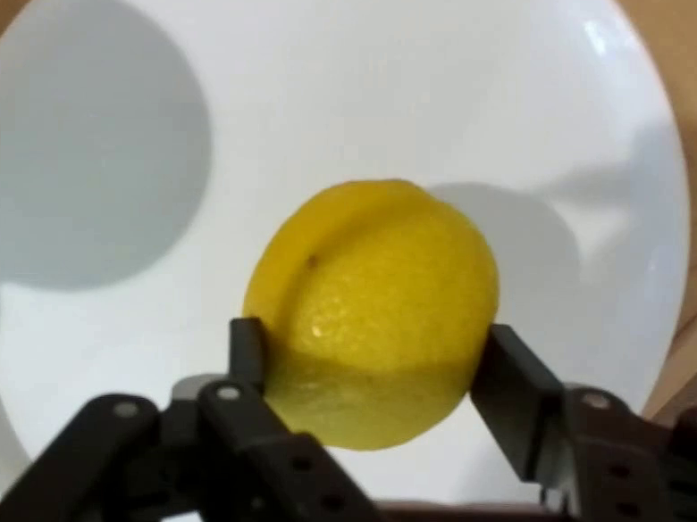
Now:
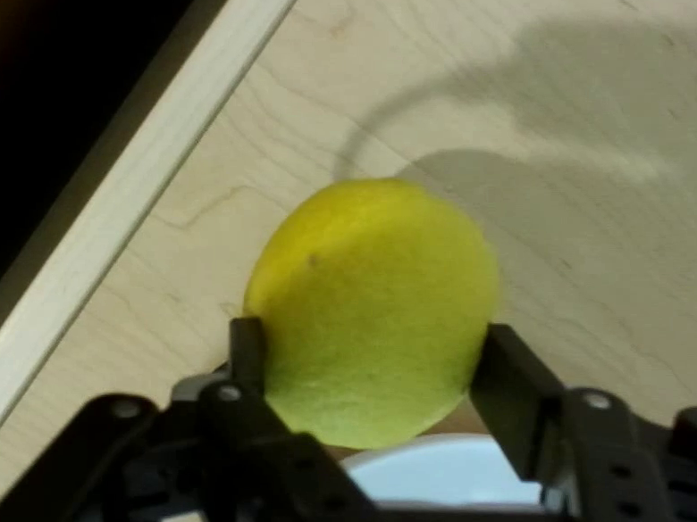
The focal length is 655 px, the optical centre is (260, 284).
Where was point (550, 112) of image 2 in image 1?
out of view
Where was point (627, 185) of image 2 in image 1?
out of view
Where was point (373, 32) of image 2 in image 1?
out of view
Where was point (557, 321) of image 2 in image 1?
out of view
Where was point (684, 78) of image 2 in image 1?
out of view
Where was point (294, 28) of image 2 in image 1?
out of view
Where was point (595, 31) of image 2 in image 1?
out of view
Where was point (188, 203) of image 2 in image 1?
out of view
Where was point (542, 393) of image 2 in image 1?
on the gripper
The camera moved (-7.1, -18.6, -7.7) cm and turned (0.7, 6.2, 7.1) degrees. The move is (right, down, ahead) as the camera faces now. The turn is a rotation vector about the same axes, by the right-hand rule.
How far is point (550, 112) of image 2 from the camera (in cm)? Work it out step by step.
Match in image 1: out of view, so can't triangulate
Estimated depth: about 27.0 cm
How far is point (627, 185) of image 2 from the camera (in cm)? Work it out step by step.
Match in image 1: out of view, so can't triangulate
Estimated depth: about 29.0 cm
